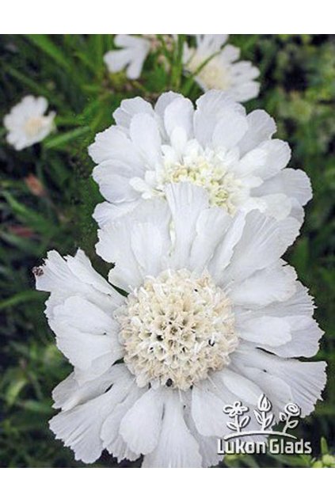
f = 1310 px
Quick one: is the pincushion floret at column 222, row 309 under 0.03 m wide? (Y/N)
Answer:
N.
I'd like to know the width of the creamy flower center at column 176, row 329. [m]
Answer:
~0.028 m.
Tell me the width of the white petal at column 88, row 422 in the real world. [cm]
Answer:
~1.1 cm.
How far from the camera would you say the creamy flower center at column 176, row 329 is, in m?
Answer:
~0.302 m.
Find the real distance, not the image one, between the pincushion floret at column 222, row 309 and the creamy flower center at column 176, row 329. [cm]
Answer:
~1.2 cm.
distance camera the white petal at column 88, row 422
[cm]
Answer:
~30.5 cm.
